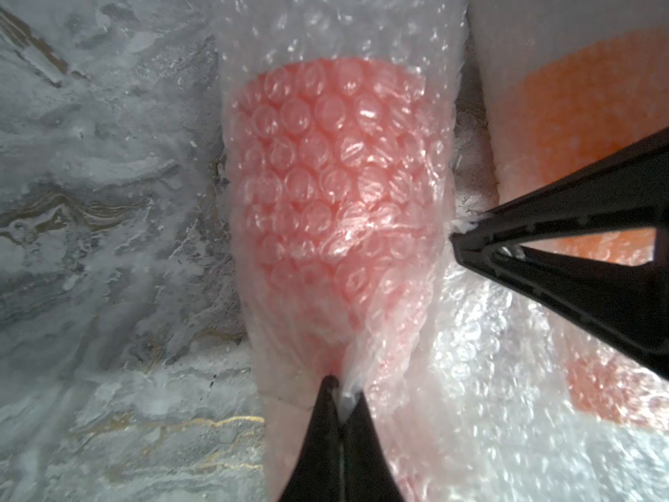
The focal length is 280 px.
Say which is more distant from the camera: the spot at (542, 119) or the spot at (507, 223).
The spot at (542, 119)
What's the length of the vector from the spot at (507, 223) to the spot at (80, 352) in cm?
19.7 centimeters
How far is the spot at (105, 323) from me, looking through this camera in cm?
14.3 centimeters
